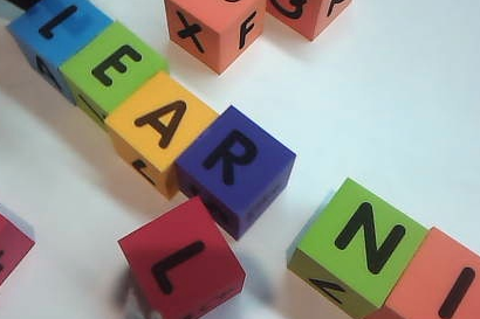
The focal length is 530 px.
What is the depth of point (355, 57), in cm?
39.1
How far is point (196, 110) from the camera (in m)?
0.320
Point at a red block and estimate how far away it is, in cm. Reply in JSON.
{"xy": [186, 269], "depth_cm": 27.8}
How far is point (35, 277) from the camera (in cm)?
33.0
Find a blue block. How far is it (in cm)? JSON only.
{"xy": [54, 29], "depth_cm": 34.9}
